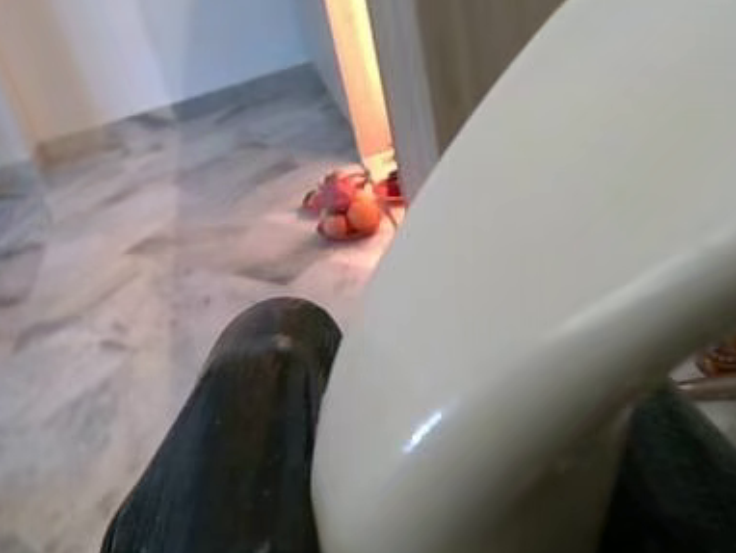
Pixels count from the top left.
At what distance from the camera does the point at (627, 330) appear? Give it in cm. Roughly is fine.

6 centimeters

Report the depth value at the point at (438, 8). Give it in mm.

1074 millimeters

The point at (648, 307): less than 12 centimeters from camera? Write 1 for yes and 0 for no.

1

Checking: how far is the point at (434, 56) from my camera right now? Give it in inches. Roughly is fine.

44 inches

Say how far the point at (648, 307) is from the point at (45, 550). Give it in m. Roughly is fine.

1.32 meters

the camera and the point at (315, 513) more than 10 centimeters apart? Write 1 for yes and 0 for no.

0

